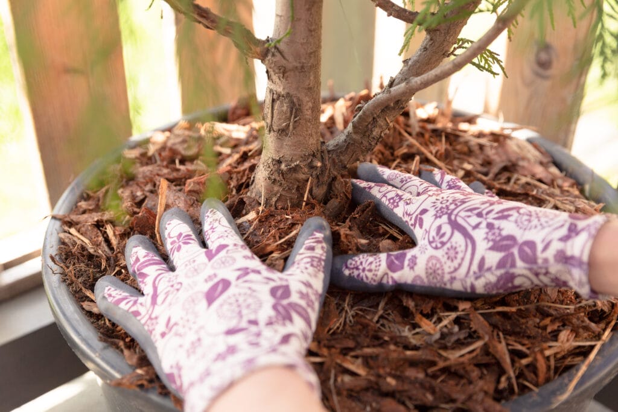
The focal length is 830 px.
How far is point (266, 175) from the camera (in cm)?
69.7
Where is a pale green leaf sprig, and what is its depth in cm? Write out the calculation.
Position in the image: (482, 58)
Opposite edges: (455, 43), (507, 76)
Span in the image = √((507 - 455)² + (76 - 43)²) = 62 px
Actual span ≈ 5.0 cm
Distance = focal length · actual span / span in the image = 830 · 5.0 / 62 = 66.9 cm
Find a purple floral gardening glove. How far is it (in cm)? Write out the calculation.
Position in the image: (466, 239)
Opposite edges: (336, 257), (588, 252)
Span in the image = √((588 - 336)² + (257 - 252)²) = 252 px
Actual span ≈ 18.5 cm
Distance = focal length · actual span / span in the image = 830 · 18.5 / 252 = 60.9 cm
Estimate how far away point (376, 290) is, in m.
0.633
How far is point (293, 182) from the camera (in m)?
0.693
